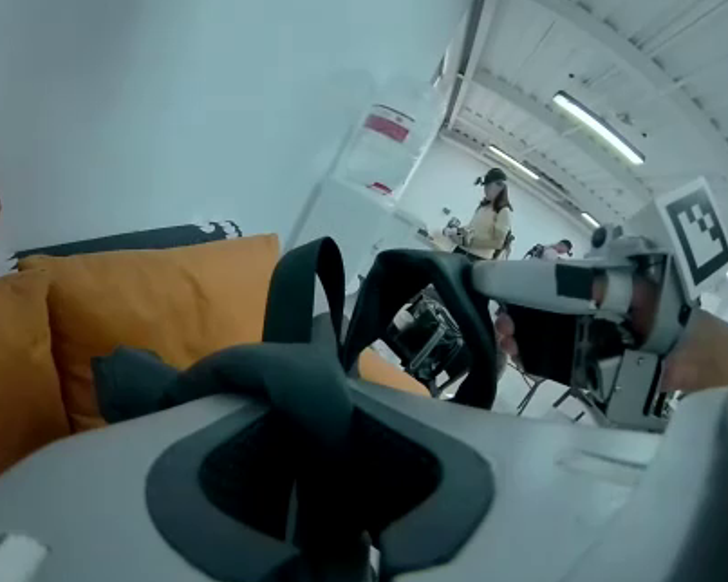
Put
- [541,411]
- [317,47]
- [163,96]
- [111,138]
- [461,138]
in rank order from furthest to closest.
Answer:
1. [461,138]
2. [541,411]
3. [317,47]
4. [163,96]
5. [111,138]

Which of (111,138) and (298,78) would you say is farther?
(298,78)

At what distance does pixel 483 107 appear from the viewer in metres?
3.939

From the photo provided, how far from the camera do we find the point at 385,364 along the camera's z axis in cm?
73.4

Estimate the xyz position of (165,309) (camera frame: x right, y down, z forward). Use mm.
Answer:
(-251, 32, 294)

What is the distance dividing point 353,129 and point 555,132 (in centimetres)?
395.0

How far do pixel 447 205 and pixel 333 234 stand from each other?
17.058 ft

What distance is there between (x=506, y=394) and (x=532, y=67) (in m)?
3.432

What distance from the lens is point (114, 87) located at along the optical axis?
19.7 cm

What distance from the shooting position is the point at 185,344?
12.72 inches

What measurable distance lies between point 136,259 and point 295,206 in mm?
734

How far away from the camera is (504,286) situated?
0.528 ft

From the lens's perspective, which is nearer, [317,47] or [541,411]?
[317,47]

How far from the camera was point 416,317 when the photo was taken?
98.4 centimetres

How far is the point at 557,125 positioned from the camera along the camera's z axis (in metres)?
2.958

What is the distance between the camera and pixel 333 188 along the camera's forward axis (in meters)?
0.981

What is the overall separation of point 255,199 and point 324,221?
373 millimetres

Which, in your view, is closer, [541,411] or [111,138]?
[111,138]

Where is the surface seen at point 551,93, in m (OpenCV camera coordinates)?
(2.428, -2.298, 2.565)

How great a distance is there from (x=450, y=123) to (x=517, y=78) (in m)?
2.507

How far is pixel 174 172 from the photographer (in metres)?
0.381

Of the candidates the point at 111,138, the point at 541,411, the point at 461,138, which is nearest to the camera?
the point at 111,138

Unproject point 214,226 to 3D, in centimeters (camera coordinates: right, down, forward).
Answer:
(-33.6, -14.0, 54.1)
